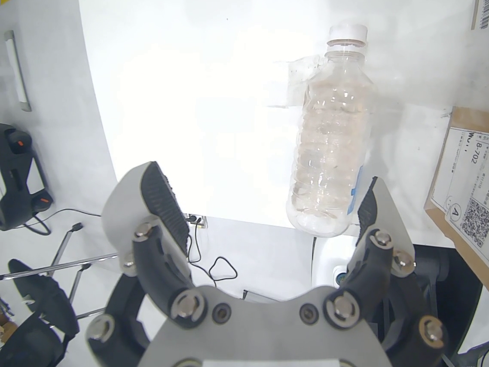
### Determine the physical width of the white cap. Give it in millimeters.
18 millimeters.

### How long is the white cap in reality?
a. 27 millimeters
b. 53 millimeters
a.

